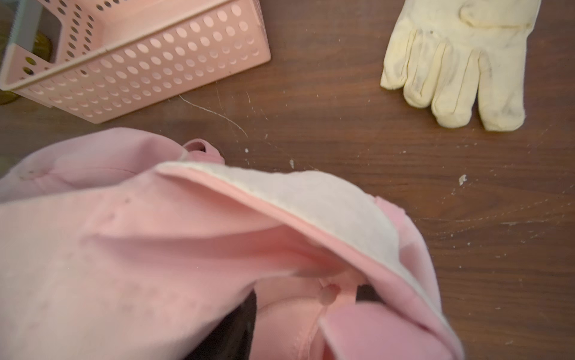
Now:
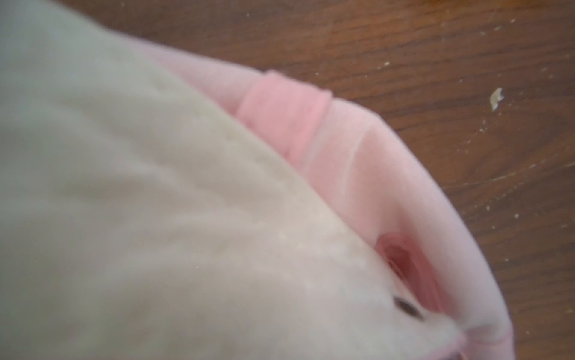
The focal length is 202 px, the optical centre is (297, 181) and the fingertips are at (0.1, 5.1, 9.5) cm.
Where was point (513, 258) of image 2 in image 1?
[464, 267]
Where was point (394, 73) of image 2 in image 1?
[407, 156]
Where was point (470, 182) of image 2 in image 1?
[443, 219]
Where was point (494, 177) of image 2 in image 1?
[457, 219]
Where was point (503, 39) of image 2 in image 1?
[469, 151]
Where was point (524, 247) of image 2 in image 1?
[472, 263]
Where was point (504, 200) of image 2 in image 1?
[462, 233]
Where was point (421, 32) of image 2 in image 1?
[424, 140]
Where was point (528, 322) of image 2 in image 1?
[470, 307]
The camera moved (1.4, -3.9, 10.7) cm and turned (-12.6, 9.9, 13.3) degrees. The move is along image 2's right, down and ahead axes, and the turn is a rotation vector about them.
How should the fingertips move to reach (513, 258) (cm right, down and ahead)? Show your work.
Match in image 1: (464, 267)
Lens distortion: small
Corrected for the turn = (464, 267) rotated by (12.6, -9.9, -13.3) degrees = (415, 182)
Disparity in x = 415 - 513 = -98 px
Pixels from centre = 415 - 297 = 118 px
Depth = (focal length * move right - pixels from centre * move ahead) / disparity = (202 * 1.4 - 118 * 10.7) / (-98) = (282.8 - 1262.6) / (-98) = -979.8 / (-98) = 10.0 cm
Right of the camera ≈ 10.7 cm
Down from the camera ≈ 3.6 cm
Offset = (right, down, depth) - fingertips = (10.7, 3.6, 10.0) - (0.1, 5.1, 9.5) = (10.6, -1.5, 0.5) cm
If I closed now, would that point be between the fingertips? no
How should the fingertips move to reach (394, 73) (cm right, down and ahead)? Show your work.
Match in image 1: (407, 156)
Lens distortion: small
Corrected for the turn = (407, 156) rotated by (12.6, -9.9, -13.3) degrees = (357, 92)
Disparity in x = 357 - 394 = -37 px
Pixels from centre = 357 - 297 = 60 px
Depth = (focal length * move right - pixels from centre * move ahead) / disparity = (202 * 1.4 - 60 * 10.7) / (-37) = (282.8 - 642) / (-37) = -359.2 / (-37) = 9.7 cm
Right of the camera ≈ 4.6 cm
Down from the camera ≈ -4.8 cm
Offset = (right, down, depth) - fingertips = (4.6, -4.8, 9.7) - (0.1, 5.1, 9.5) = (4.5, -9.9, 0.2) cm
If I closed now, would that point be between the fingertips? no
